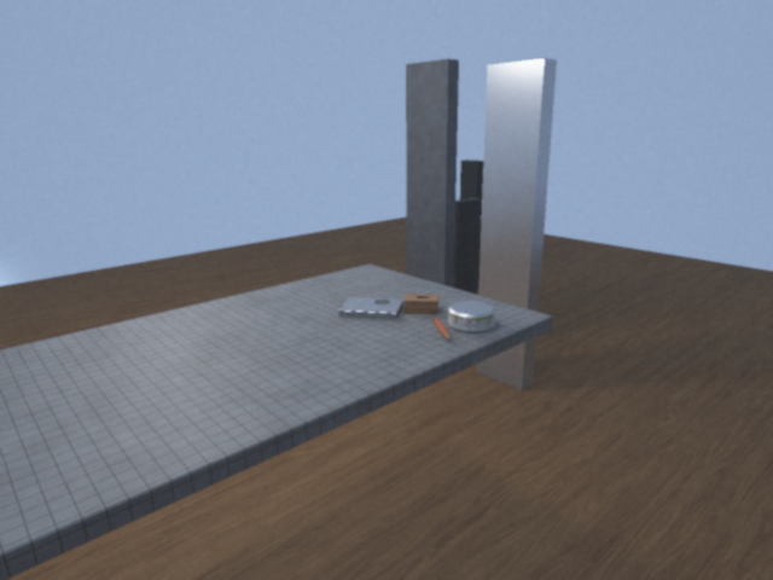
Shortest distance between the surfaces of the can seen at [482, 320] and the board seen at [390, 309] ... 0.10 metres
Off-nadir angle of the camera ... 72°
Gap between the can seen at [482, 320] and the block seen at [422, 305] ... 0.04 metres
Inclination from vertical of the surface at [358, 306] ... 88°
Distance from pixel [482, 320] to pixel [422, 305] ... 0.14 metres
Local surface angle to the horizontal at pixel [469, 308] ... 1°
